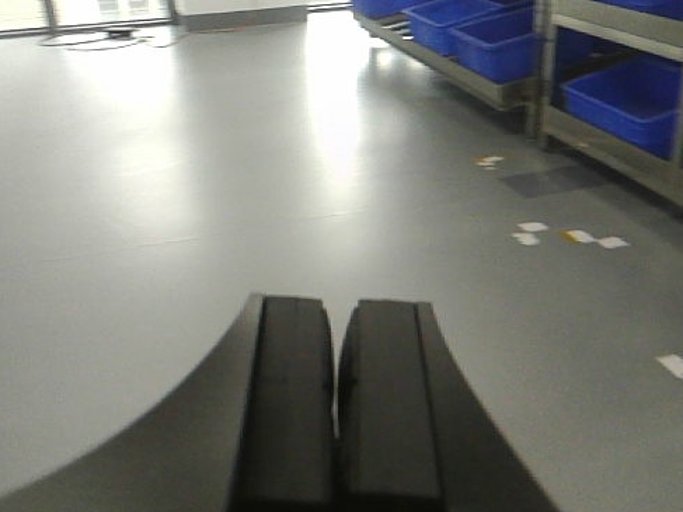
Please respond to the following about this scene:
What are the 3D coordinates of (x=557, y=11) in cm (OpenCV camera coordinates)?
(75.2, -85.0, 239.2)

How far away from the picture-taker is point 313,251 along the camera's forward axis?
192.9 centimetres

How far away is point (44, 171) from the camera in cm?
248.6

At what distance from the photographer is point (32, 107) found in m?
3.194

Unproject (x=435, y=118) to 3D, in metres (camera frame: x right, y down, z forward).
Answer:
(0.393, -0.573, 2.872)

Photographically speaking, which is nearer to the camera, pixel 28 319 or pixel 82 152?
pixel 28 319

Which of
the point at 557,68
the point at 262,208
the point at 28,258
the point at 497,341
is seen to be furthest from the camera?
the point at 557,68

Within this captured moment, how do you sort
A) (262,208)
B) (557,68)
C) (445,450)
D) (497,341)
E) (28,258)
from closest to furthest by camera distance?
(445,450), (497,341), (28,258), (262,208), (557,68)

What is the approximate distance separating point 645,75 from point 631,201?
657 millimetres

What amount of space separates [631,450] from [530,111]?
163.5cm

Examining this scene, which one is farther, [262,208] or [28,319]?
[262,208]

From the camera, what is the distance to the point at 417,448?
86 millimetres

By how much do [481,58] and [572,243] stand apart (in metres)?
1.067

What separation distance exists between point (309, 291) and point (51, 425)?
25.99 inches

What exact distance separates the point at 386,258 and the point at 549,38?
1.149 m

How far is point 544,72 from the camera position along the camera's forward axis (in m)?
2.532

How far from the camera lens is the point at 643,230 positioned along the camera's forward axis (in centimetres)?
195.5

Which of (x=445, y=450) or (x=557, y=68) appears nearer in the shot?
(x=445, y=450)

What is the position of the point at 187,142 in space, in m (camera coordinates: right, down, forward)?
(-0.615, -0.454, 2.738)

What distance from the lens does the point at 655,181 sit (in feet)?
7.142

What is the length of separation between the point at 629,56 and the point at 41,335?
2.279 meters

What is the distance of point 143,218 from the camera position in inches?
84.12

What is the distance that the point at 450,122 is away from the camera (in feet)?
9.281
